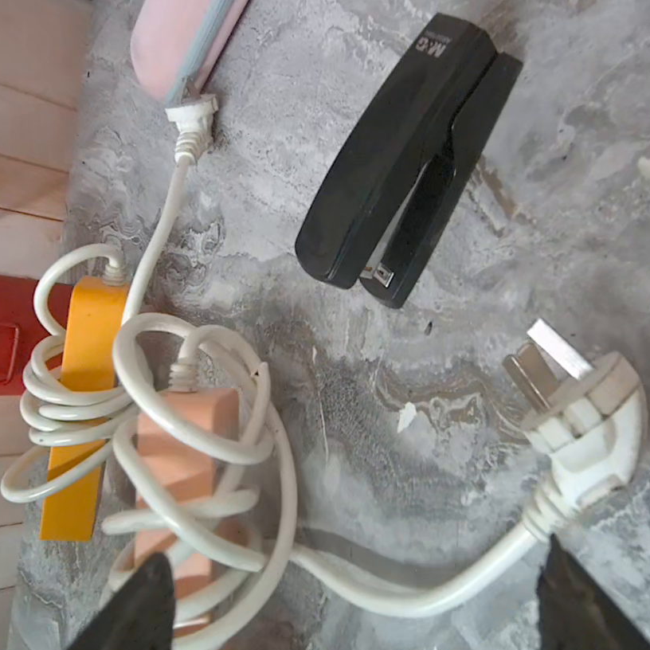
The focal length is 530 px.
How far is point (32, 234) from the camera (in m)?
0.604
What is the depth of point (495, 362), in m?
0.193
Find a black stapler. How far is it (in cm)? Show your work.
Pixel: (409, 154)
Edges: (352, 129), (464, 187)
Size in pixels = √((464 − 352)² + (187 − 129)²) = 126 px
True size ≈ 4.6 cm
Depth = focal length × true size ÷ size in pixels = 530 × 4.6 ÷ 126 = 19.3 cm
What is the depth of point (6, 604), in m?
0.583
